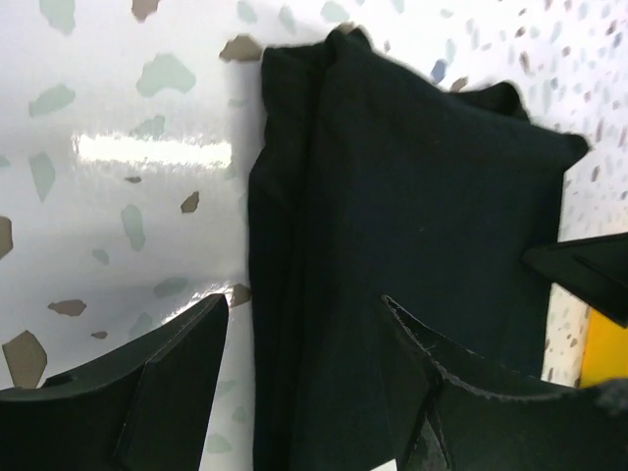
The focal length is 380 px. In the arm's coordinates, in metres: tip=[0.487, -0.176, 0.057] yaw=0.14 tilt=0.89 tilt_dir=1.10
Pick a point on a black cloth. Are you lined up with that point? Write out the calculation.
Black cloth: at (406, 190)
Going straight down, the gripper lands at: (255, 281)
Error right in the picture ≈ 0.073 m
Error up in the picture ≈ 0.042 m
Picture right, in the arm's axes = (cos(yaw), sin(yaw)) = (cos(0.14), sin(0.14)) = (0.990, 0.140)
Picture up, in the arm's axes = (-sin(yaw), cos(yaw)) = (-0.140, 0.990)
Move = error right · picture right + error up · picture up = 0.073 · (0.990, 0.140) + 0.042 · (-0.140, 0.990) = (0.066, 0.052) m
New position = tip + move = (0.487, -0.176) + (0.066, 0.052) = (0.553, -0.124) m
Distance to move = √(0.066² + 0.052²) = 0.084 m
Lined up (within 0.02 m)? 0.084 ≥ 0.02, so no
